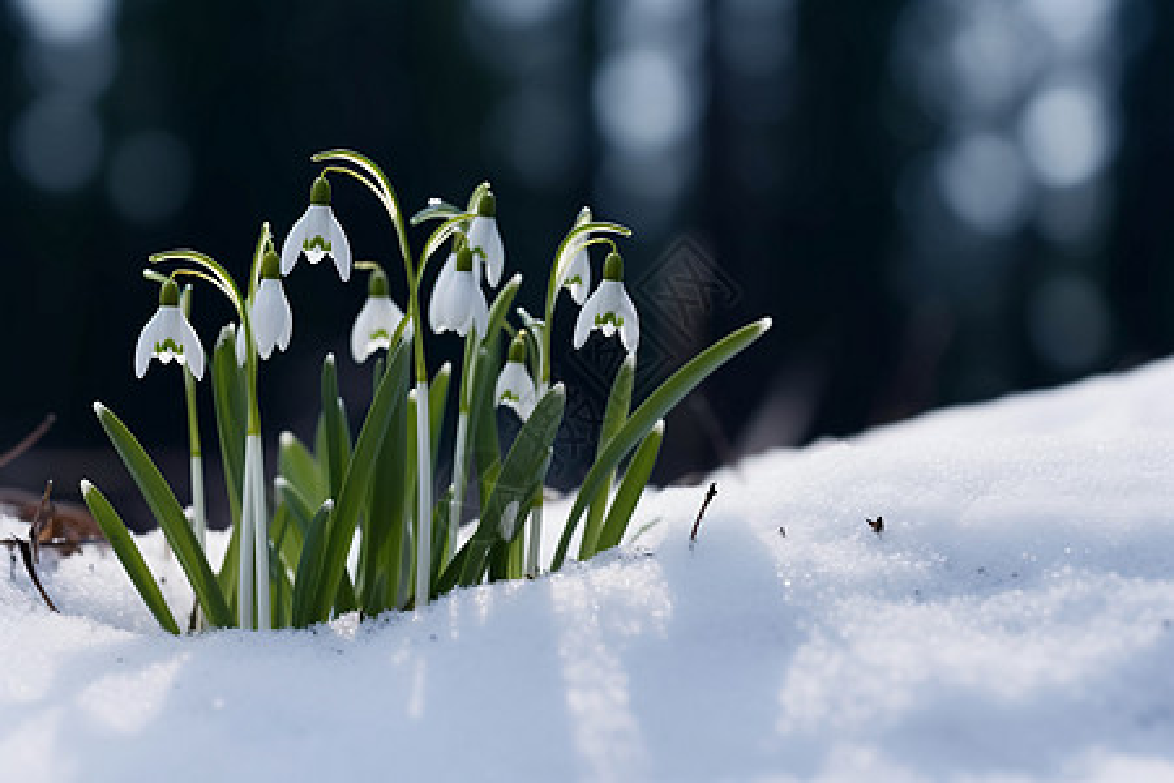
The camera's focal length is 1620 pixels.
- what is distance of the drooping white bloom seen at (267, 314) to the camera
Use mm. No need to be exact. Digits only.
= 400
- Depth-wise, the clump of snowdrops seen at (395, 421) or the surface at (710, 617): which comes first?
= surface at (710, 617)
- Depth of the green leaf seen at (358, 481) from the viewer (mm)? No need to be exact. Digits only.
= 416
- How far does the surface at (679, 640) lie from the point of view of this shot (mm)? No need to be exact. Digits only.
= 374
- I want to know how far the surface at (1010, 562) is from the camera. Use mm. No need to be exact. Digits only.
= 394
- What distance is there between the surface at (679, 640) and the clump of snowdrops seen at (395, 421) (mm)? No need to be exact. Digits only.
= 109
